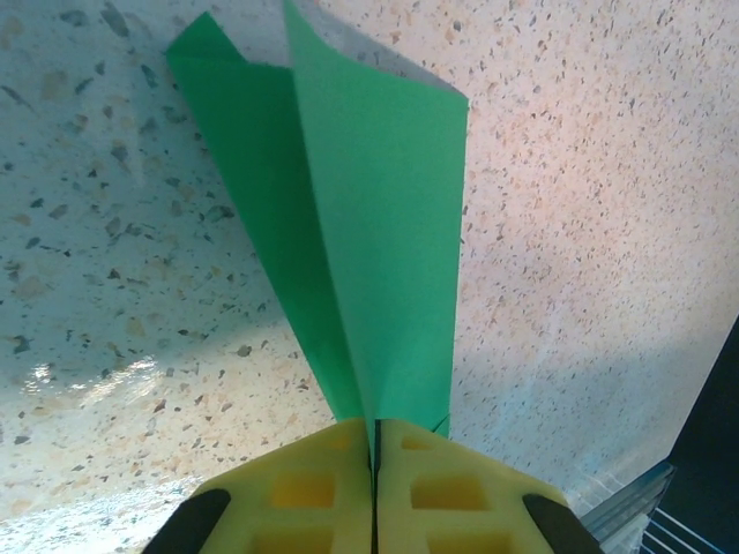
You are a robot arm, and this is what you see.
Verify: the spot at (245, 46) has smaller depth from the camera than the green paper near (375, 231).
yes
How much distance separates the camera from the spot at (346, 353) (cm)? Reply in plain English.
From the lens, the spot at (346, 353) is about 13.1 centimeters away.
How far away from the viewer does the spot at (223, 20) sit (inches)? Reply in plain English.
Looking through the camera, the spot at (223, 20) is about 3.3 inches away.
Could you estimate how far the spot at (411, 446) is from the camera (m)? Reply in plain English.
From the lens, the spot at (411, 446) is about 0.079 meters away.
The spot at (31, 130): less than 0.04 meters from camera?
no
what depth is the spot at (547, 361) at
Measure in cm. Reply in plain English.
The estimated depth of the spot at (547, 361) from the camera is 22.6 centimeters.
